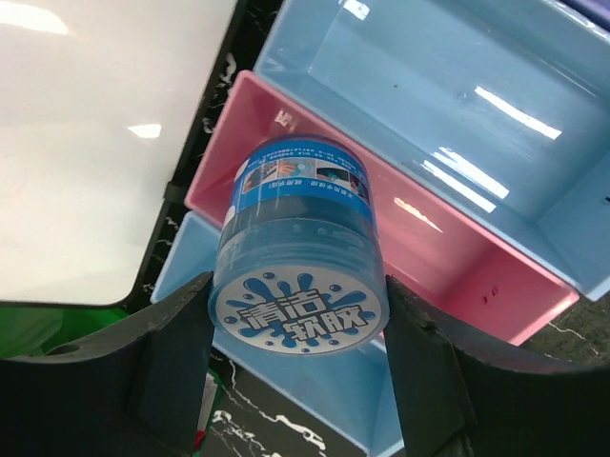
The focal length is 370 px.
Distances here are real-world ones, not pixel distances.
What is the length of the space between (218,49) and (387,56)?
9.3 cm

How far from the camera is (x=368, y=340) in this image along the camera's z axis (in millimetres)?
137

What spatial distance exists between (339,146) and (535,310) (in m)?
0.111

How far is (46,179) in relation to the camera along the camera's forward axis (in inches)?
8.51

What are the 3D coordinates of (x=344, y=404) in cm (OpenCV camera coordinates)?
(2.4, 10.9, 23.5)

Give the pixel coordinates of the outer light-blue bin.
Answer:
(186, 271)

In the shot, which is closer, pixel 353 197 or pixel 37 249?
pixel 353 197

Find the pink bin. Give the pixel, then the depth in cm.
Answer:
(448, 257), 23.0 cm

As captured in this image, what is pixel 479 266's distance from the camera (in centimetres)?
22.5

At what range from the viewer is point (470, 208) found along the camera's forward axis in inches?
5.99

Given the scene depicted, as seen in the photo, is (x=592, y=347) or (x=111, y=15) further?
(x=592, y=347)

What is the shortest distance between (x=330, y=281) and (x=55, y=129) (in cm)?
18.3

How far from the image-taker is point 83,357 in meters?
0.064

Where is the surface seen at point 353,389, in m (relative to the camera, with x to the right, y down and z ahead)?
(0.031, 0.105, 0.247)

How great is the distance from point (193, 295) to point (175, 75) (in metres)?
0.146

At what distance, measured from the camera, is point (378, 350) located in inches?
10.68

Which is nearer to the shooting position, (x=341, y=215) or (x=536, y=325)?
(x=341, y=215)

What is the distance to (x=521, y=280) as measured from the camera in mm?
179

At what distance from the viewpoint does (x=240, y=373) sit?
0.329 metres
